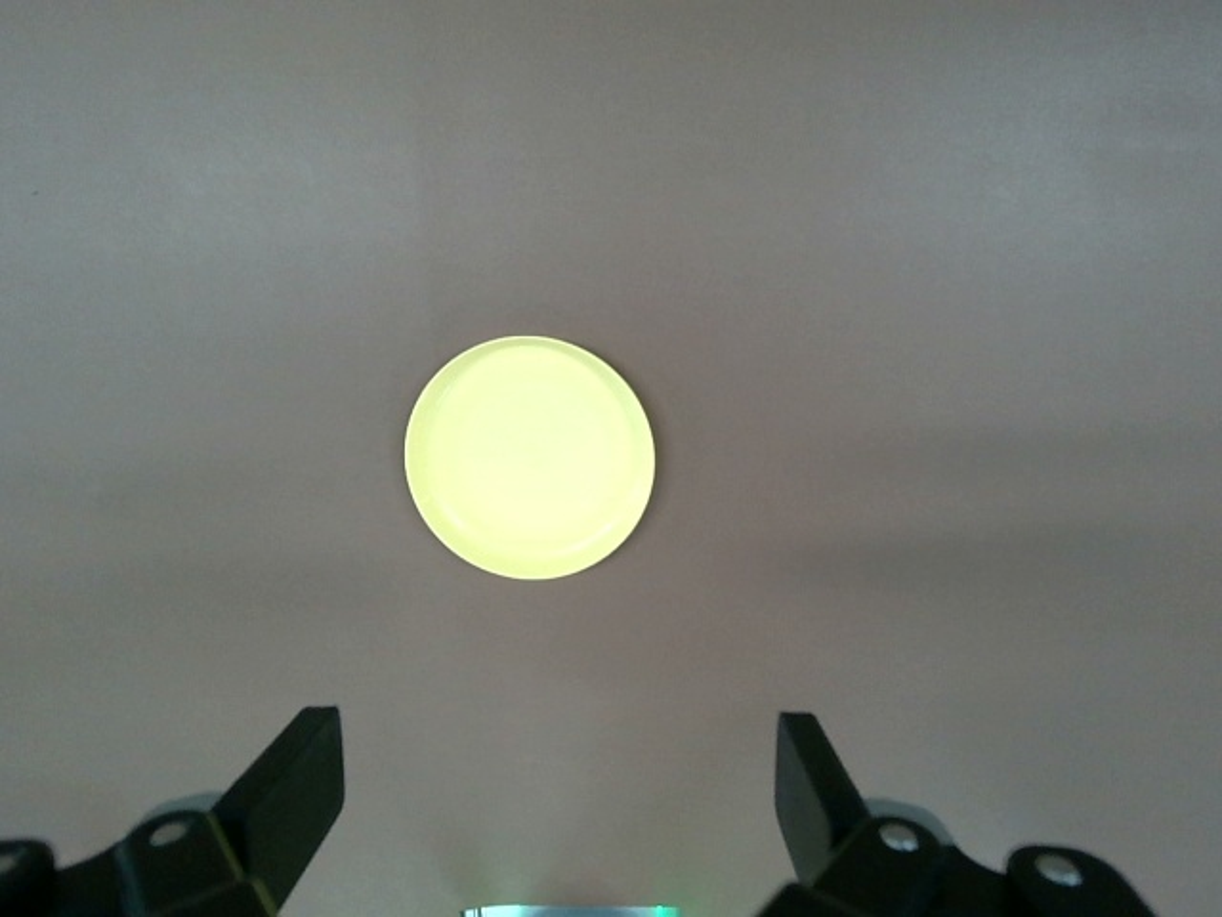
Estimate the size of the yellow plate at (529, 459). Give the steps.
Actual size ≈ 18.7 cm
Opposite edges: (405, 458), (655, 458)
Size in pixels = 655 - 405 = 250 px
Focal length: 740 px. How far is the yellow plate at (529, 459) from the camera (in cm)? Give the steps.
Distance from the camera = focal length · actual size / size in pixels = 740 · 18.7 / 250 = 55.4 cm
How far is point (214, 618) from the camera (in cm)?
60.5
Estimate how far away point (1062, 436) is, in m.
0.549
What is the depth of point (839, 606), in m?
0.587
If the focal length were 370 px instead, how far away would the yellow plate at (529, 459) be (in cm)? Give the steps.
Distance from the camera = focal length · actual size / size in pixels = 370 · 18.7 / 250 = 27.7 cm
